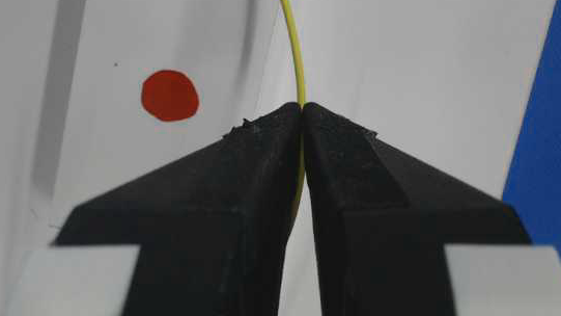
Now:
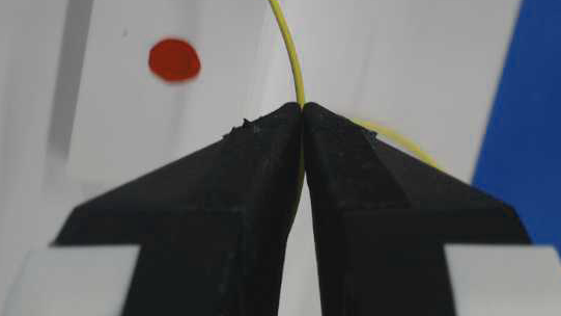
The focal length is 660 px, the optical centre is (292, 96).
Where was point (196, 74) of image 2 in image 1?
[194, 112]
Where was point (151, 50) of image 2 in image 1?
[145, 83]
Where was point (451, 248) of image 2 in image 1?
on the gripper
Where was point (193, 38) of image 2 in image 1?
[190, 72]
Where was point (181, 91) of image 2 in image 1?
[178, 131]
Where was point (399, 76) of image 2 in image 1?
[416, 112]
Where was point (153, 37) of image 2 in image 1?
[147, 70]
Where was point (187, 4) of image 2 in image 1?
[184, 35]
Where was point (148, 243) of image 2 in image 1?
on the gripper
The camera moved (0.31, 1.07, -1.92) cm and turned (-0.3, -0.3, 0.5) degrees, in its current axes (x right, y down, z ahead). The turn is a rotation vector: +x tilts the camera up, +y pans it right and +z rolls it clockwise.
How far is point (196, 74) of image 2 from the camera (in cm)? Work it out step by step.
In image 1: (194, 112)
Lens distortion: small
Without the rotation = (194, 112) rotated by (0.3, 0.3, -0.5) degrees = (198, 109)
Shift in y = 109 − 74 = 35 px
Pixels from centre = 109 − 96 = 13 px
Depth = (focal length × move down − pixels from centre × move ahead) ÷ shift = (660 × 1.07 − 13 × (-1.92)) ÷ 35 = (706.2 − (-24.96)) ÷ 35 = 731.16 ÷ 35 = 20.9 cm
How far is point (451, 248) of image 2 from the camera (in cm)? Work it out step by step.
In image 1: it moves with the camera, so can't triangulate
Depth ≈ 7.1 cm
